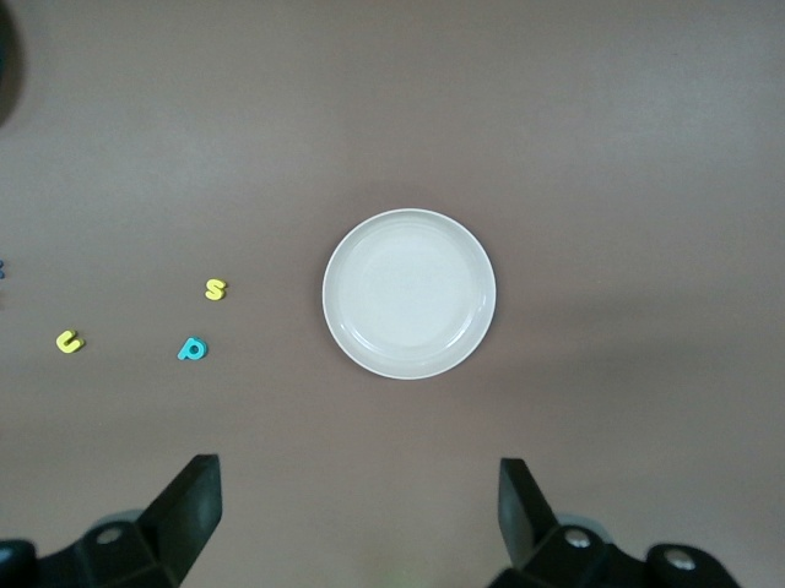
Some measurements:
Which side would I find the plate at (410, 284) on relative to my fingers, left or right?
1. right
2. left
1.

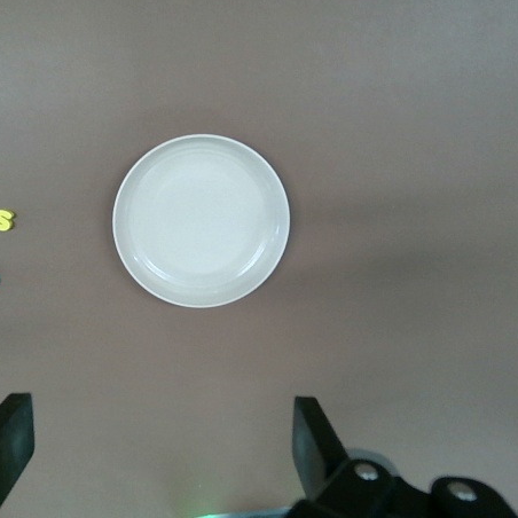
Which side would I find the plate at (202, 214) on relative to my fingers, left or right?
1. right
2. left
1.

